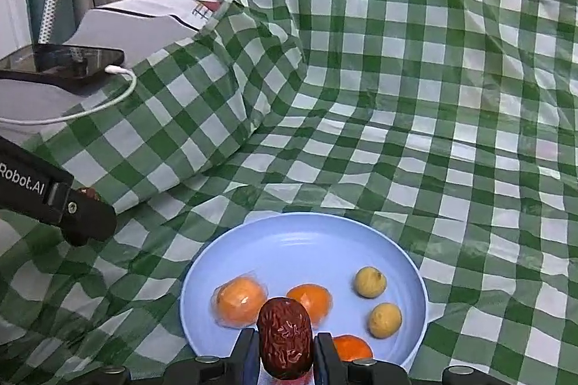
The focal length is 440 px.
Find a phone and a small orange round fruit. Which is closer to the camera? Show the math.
Phone: pixel (66, 66), depth: about 38.3 cm
Small orange round fruit: pixel (318, 297), depth: about 33.8 cm
Depths: 33.8 < 38.3
Closer: small orange round fruit
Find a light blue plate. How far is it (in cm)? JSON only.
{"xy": [289, 250], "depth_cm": 40.6}
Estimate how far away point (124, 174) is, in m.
0.393
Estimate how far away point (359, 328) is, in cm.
34.3
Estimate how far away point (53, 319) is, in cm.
30.1
